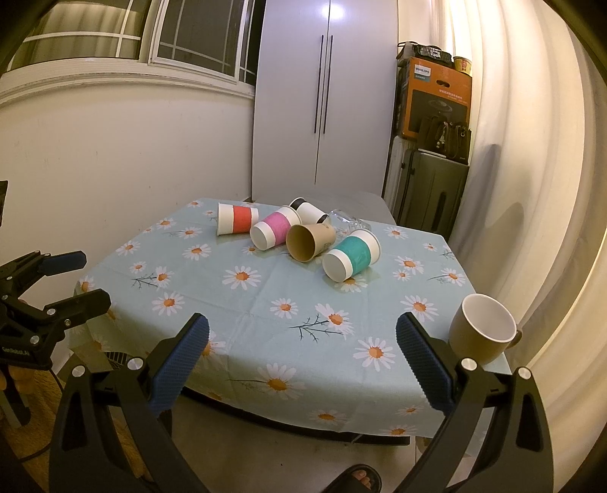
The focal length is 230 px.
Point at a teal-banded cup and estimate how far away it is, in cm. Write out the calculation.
Position in the image: (359, 250)
Opposite edges: (341, 242), (362, 270)
Span in pixels = sqrt((362 - 341)^2 + (270 - 242)^2) = 35 px
Physical span: about 5.9 cm
Distance = focal length * physical span / span in pixels = 230 * 5.9 / 35 = 38.8 cm
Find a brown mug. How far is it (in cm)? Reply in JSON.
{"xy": [485, 338], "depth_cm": 19.6}
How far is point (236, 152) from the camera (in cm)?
146.5
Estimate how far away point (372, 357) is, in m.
0.261
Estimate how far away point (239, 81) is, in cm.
121.7
